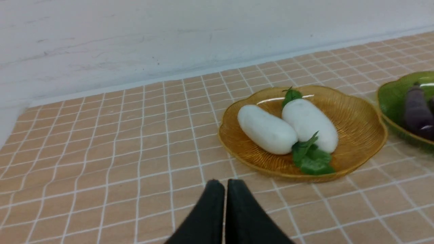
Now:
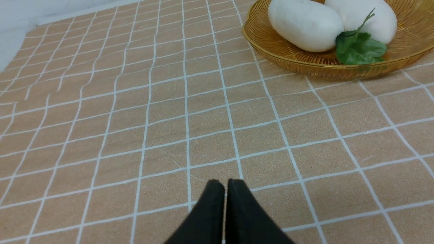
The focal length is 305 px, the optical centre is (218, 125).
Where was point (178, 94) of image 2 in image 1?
[164, 188]
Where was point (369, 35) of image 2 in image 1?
[317, 146]
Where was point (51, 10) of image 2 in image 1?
[40, 93]
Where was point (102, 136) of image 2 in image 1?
[97, 231]
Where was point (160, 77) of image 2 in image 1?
[148, 170]
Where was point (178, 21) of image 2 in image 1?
[161, 114]
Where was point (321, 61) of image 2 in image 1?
[282, 163]
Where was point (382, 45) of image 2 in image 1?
[328, 154]
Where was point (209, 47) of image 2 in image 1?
[189, 142]
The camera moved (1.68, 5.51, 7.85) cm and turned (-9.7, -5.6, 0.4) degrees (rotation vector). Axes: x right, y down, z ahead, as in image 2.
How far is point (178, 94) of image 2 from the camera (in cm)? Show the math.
Same point in image 1: (164, 188)
Lens distortion: small
With the camera's turn undone = (164, 188) rotated by (9.7, 5.6, -0.4) degrees = (195, 135)
Shift in y = 135 − 94 = 41 px
Pixels from centre = 135 − 125 = 10 px
Depth = (focal length × move down − pixels from centre × move ahead) ÷ shift = (305 × 5.51 − 10 × 7.85) ÷ 41 = (1680.55 − 78.5) ÷ 41 = 1602.05 ÷ 41 = 39.1 cm
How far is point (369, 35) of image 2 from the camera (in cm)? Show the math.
Same point in image 1: (317, 146)
Lens distortion: small
With the camera's turn undone = (317, 146) rotated by (9.7, 5.6, -0.4) degrees = (352, 93)
Shift in y = 93 − 35 = 58 px
Pixels from centre = 93 − 125 = -32 px
Depth = (focal length × move down − pixels from centre × move ahead) ÷ shift = (305 × 5.51 − (-32) × 7.85) ÷ 58 = (1680.55 − (-251.2)) ÷ 58 = 1931.75 ÷ 58 = 33.3 cm
